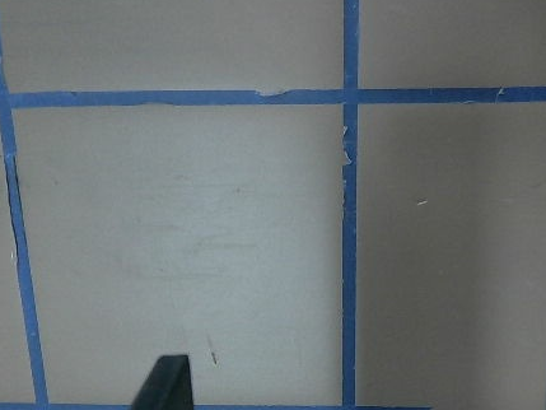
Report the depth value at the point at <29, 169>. Approximately 43.4 cm.
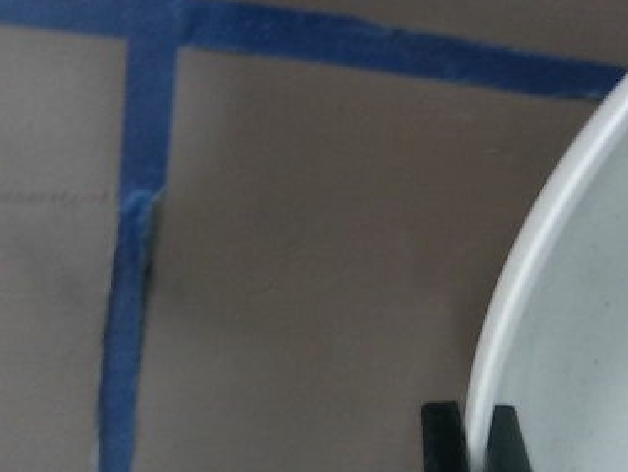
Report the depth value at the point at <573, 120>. Approximately 19.2 cm.
